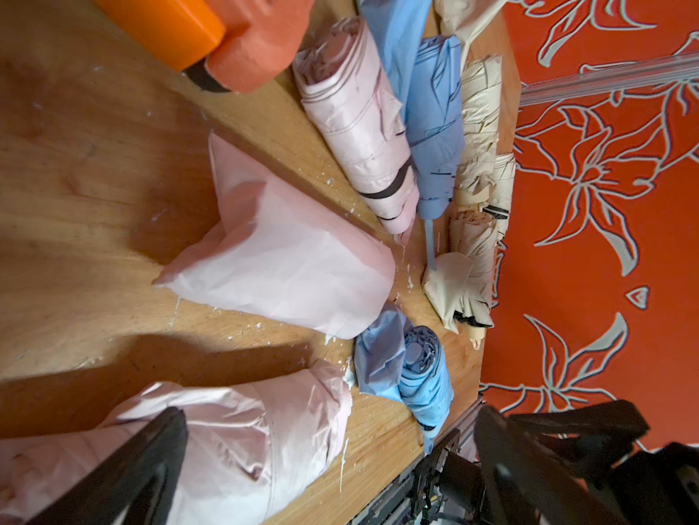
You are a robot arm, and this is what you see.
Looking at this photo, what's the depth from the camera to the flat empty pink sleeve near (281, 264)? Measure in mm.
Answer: It's about 142mm away.
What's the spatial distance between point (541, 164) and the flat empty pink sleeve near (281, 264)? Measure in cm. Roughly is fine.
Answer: They're about 84cm apart.
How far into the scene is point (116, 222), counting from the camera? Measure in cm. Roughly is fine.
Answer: It's roughly 12cm from the lens.
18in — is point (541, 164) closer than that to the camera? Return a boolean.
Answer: false
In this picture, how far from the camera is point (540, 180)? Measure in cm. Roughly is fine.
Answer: It's 77cm away.
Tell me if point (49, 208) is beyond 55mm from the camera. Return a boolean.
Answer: true
